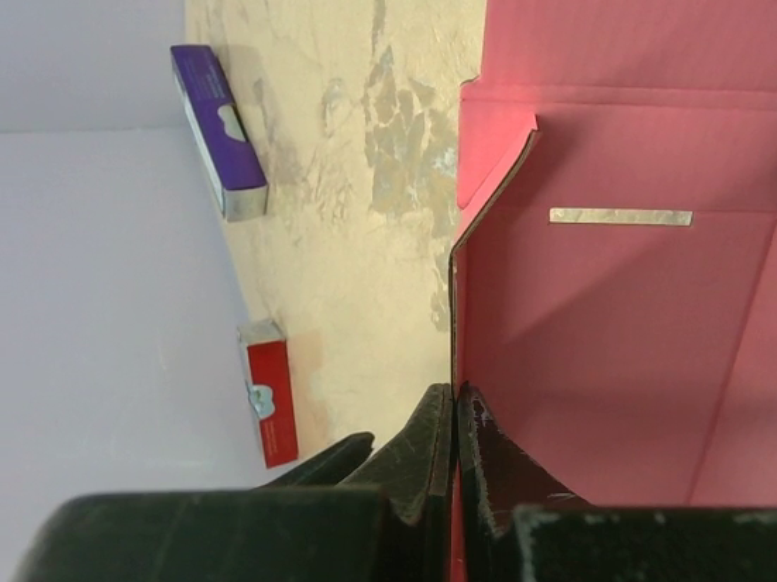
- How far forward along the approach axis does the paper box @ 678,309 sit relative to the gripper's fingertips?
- Close to 1.9 centimetres.
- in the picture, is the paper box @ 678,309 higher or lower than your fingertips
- In the picture, the paper box @ 678,309 appears higher than the fingertips.
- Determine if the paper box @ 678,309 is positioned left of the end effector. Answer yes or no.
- No.
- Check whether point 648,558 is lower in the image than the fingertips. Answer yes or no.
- Yes.
